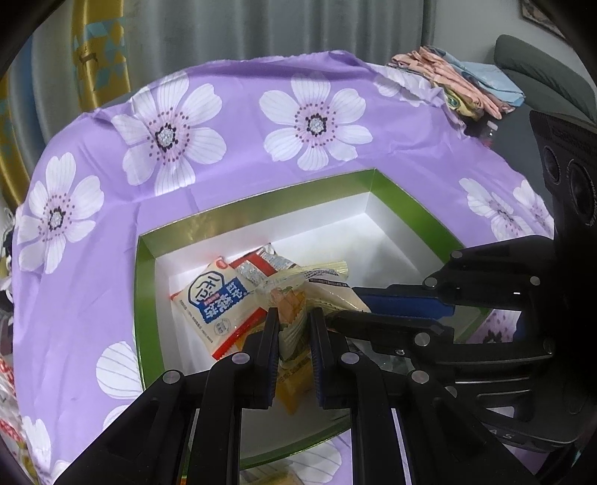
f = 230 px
### Need depth of the red packet at column 258, row 261 from the camera. Measure in centimetres. Format: JSON
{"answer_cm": 22.1}

### Please report the distance between the lens and the yellow-orange snack packet at column 295, row 388. Measure in centimetres. Format: JSON
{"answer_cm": 14.4}

### Let me know the depth of the purple flowered cloth at column 239, row 123. Measure in centimetres. Format: JSON
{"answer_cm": 37.4}

